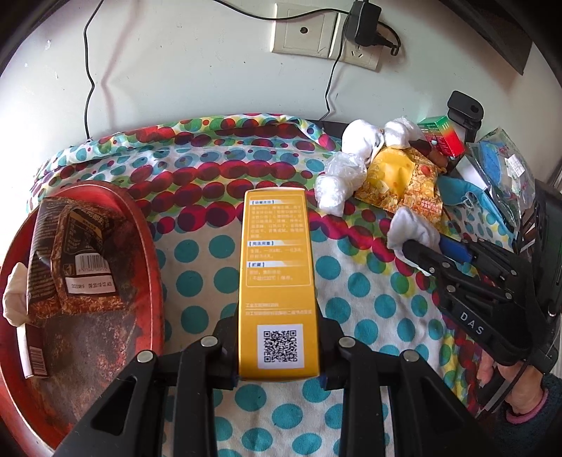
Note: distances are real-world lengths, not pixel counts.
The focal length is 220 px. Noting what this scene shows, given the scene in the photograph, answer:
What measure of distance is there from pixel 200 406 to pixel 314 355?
4.5 cm

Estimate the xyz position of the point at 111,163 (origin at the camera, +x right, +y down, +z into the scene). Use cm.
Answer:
(-25.8, -12.4, 24.5)

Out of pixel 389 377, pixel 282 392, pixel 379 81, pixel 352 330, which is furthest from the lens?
pixel 379 81

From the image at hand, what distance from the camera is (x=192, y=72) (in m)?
0.226

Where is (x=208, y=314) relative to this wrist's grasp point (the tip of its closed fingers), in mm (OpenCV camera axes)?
(-58, 25, 37)

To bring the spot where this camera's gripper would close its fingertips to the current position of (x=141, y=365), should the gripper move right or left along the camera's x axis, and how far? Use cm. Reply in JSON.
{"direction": "left", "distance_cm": 5.0}

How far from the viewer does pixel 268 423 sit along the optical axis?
0.127 metres

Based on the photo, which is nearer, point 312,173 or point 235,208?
point 235,208

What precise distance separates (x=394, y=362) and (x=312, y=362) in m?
0.034

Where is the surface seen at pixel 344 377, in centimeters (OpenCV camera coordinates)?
(2.5, 5.1, 6.7)

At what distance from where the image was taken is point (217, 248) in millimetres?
198

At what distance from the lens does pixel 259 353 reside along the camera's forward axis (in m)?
0.072

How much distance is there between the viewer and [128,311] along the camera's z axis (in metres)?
0.156

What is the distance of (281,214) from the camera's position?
0.324 ft

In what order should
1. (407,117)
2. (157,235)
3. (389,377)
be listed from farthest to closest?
(407,117) → (157,235) → (389,377)

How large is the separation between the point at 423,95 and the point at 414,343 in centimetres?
43.3

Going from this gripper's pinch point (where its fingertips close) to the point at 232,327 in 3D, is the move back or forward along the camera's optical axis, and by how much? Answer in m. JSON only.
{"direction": "back", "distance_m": 0.043}

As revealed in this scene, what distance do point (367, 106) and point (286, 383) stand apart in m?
0.430

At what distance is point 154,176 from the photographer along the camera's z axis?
0.774ft

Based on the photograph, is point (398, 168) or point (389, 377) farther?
point (398, 168)

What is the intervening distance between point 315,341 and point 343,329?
0.113 m

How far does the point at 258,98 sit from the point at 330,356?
35.3cm

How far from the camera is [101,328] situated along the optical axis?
0.143 metres

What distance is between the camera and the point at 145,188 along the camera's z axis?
0.740 feet

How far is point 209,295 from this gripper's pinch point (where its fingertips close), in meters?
0.075

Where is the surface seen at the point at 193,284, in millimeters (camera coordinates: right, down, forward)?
(-75, 37, 179)

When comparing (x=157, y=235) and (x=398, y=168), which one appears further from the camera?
(x=398, y=168)
